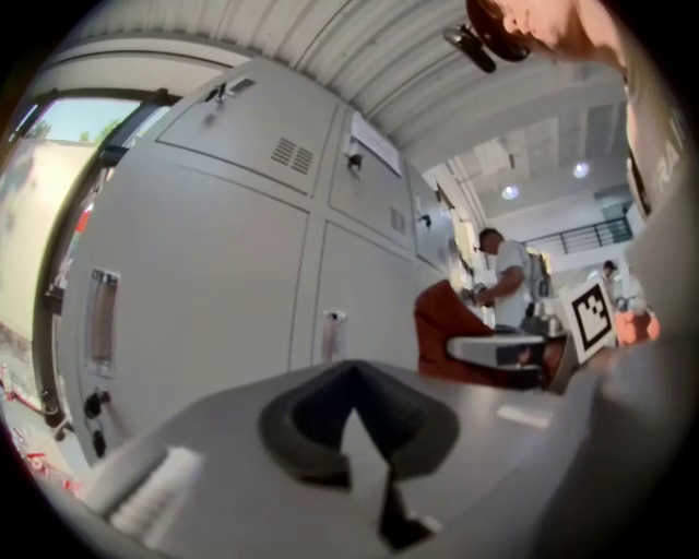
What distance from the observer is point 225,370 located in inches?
5.50

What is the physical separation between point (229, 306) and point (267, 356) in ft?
0.237

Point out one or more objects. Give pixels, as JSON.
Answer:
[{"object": "door", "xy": [197, 252]}]

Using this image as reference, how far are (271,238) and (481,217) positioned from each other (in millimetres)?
7855

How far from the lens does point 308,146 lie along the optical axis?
25.8 cm

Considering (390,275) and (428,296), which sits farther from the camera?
(390,275)

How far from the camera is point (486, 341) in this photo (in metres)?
0.128

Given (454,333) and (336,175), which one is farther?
(336,175)

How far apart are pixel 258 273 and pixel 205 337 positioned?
0.306 ft

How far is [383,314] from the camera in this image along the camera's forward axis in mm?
317

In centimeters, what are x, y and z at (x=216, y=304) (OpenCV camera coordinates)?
(-14.5, 2.6, 14.7)

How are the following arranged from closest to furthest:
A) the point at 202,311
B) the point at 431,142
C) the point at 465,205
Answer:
the point at 202,311
the point at 431,142
the point at 465,205

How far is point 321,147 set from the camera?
0.279 m

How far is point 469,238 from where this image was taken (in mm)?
5305

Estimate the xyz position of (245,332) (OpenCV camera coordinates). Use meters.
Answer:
(-0.119, 0.059, 0.162)

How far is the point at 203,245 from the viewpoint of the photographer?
14.4 centimetres

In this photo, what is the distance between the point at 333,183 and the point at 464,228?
700.2cm

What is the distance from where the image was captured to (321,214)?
25.6cm
